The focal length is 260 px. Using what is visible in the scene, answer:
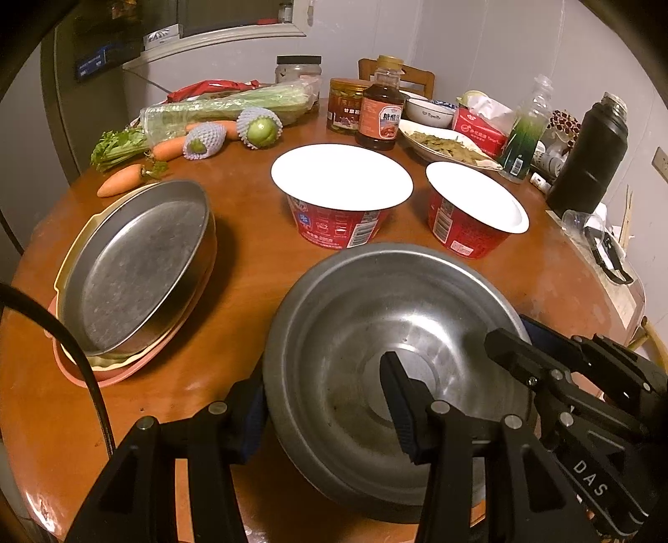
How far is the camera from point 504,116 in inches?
12.93

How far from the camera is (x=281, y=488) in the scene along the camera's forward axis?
0.103 meters

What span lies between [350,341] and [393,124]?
1.049ft

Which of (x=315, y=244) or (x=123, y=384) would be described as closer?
(x=123, y=384)

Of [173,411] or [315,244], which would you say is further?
[315,244]

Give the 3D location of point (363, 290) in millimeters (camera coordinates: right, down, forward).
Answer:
(18, -1, 148)

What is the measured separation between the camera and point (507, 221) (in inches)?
7.67

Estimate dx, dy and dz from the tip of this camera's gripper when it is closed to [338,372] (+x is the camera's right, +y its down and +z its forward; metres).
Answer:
(0.004, 0.010, 0.007)

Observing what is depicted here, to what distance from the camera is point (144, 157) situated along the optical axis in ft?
1.025

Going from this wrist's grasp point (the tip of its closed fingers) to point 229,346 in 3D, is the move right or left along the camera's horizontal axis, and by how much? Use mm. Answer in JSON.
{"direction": "left", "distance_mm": 63}

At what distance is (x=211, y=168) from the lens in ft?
0.906

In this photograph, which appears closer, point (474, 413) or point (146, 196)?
point (474, 413)

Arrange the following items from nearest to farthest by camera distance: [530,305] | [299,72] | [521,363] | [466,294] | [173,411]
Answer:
[521,363] < [173,411] < [466,294] < [530,305] < [299,72]

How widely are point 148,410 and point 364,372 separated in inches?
5.35

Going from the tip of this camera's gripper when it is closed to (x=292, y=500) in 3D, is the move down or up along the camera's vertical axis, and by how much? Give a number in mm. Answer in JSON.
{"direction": "down", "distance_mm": 73}

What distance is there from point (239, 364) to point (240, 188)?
19.4cm

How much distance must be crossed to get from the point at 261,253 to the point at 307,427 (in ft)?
0.454

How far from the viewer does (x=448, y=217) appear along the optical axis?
7.65 inches

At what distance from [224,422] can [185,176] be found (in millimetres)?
311

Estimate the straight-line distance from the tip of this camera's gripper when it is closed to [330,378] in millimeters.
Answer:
13

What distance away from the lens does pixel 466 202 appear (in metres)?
0.224

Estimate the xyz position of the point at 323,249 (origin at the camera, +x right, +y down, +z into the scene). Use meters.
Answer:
(-0.007, -0.033, 0.202)

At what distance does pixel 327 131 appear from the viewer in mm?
374

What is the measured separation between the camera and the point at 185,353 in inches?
5.53

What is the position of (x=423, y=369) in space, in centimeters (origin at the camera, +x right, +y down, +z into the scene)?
(5.7, 4.9, 14.8)

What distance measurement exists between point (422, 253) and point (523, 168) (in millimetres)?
402

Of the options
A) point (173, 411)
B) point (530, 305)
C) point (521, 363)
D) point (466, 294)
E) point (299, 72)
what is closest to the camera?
point (521, 363)
